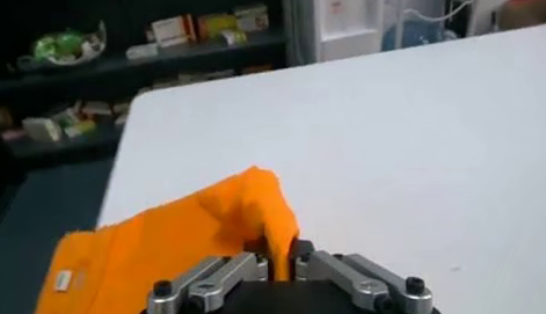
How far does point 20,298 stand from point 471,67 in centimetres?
151.1

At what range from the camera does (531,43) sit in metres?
0.620

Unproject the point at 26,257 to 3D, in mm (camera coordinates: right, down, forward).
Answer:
(-957, 390, 1426)

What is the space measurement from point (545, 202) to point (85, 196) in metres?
1.716

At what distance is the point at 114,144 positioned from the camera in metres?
1.965

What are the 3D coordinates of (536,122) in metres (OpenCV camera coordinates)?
(0.310, -0.041, 0.462)

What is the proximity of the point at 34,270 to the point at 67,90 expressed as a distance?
2.972 feet

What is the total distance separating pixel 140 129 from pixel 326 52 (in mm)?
1224

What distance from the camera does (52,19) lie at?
165.6 cm

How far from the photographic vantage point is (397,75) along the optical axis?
0.583 meters

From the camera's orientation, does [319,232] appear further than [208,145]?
No

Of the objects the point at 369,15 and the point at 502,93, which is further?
the point at 369,15

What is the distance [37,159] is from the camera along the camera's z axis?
1.862 m

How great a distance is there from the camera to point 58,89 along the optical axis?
6.039 feet

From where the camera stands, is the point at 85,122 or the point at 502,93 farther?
the point at 85,122

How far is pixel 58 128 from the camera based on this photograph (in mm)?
1807

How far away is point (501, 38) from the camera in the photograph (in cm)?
64.2
